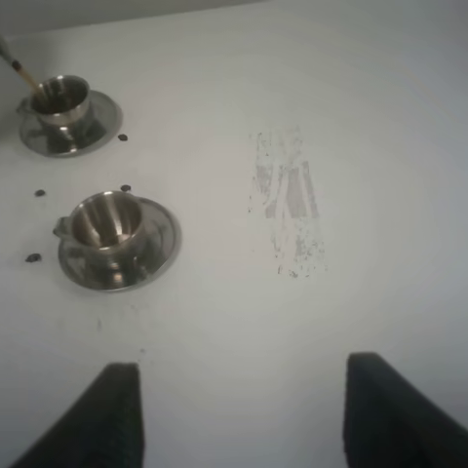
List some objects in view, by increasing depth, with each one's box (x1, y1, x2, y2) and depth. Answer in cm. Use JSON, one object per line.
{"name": "metal saucer", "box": [58, 198, 180, 292], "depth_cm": 46.2}
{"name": "metal cup", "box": [54, 191, 147, 273], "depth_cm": 46.2}
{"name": "metal cup", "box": [20, 76, 96, 145], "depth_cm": 55.3}
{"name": "metal saucer", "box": [20, 91, 122, 158], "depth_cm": 56.7}

